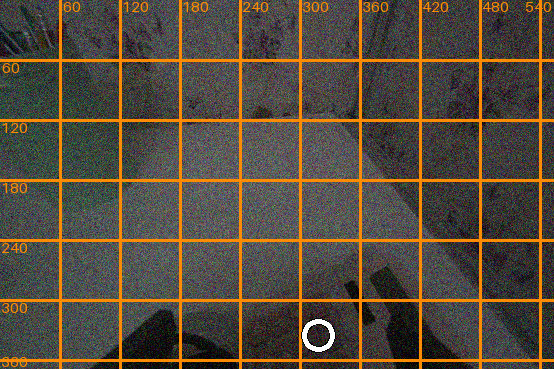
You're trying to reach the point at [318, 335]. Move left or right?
right
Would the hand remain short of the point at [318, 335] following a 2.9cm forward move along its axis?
yes
